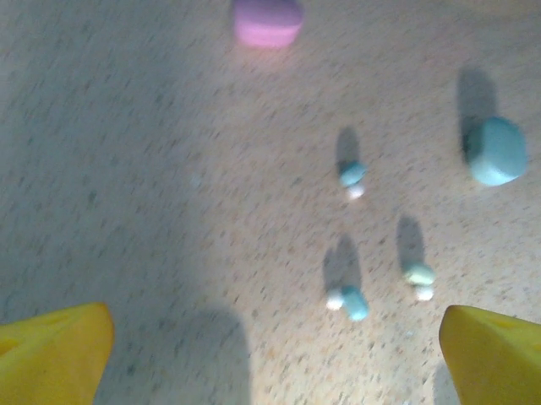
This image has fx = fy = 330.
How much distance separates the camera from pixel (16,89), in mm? About 220 millimetres.
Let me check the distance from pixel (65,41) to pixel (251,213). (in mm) About 189 millimetres.
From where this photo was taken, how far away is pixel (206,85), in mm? About 253 millimetres.
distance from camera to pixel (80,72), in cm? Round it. About 23 centimetres.
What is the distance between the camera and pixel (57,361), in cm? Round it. About 7 centimetres.
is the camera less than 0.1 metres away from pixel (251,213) No.
